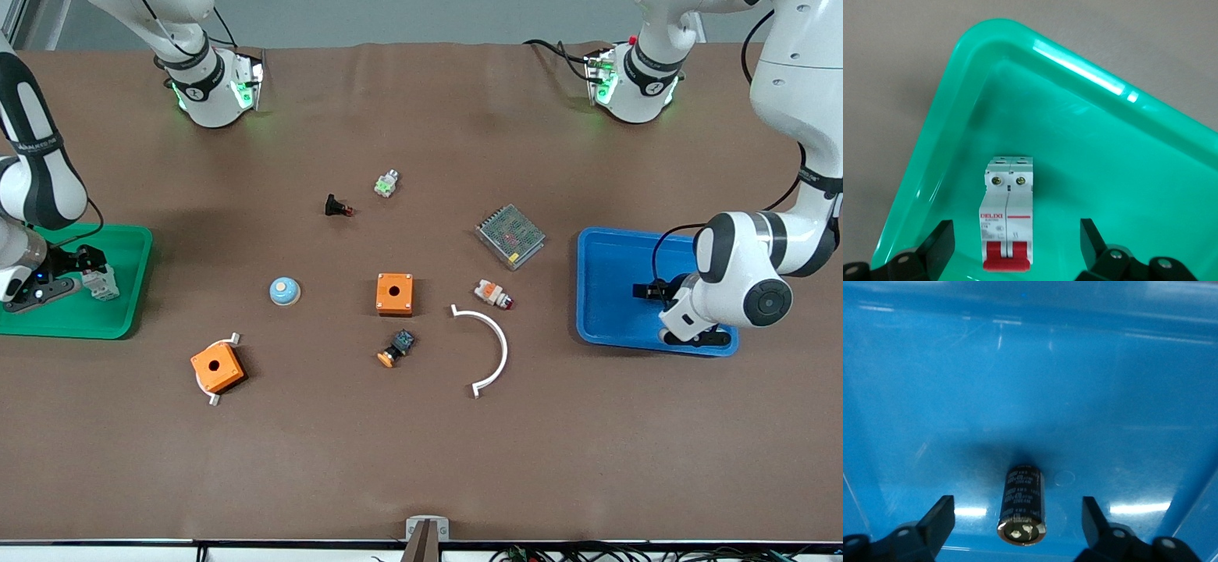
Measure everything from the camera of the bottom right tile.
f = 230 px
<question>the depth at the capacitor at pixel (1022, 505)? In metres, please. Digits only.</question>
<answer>0.138</answer>
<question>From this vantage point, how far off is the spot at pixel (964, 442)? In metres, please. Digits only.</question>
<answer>0.160</answer>
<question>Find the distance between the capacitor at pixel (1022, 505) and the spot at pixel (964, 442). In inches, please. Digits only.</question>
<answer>2.4</answer>
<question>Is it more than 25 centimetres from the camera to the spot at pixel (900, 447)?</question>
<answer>no</answer>
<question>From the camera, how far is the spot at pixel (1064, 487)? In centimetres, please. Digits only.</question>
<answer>18.1</answer>
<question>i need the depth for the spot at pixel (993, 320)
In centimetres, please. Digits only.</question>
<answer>11.9</answer>
